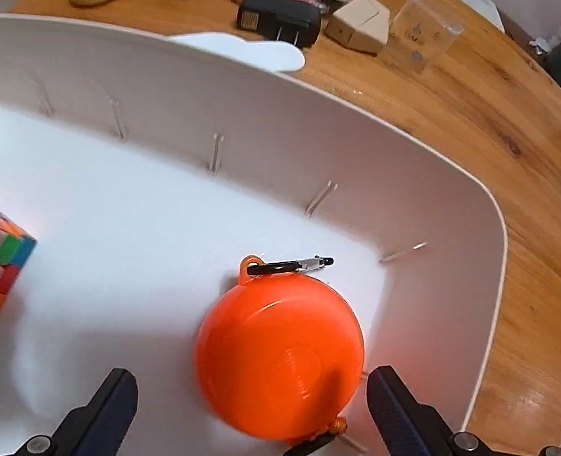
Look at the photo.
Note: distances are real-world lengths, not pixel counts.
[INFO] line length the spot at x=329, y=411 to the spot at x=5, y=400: 17.5 centimeters
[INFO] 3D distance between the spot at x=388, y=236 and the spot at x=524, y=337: 16.1 centimeters
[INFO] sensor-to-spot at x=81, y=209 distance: 16.7 centimeters
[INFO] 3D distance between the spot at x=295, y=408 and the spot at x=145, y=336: 8.3 centimeters
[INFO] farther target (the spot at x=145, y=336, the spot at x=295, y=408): the spot at x=145, y=336
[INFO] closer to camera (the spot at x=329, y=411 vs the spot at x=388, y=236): the spot at x=329, y=411
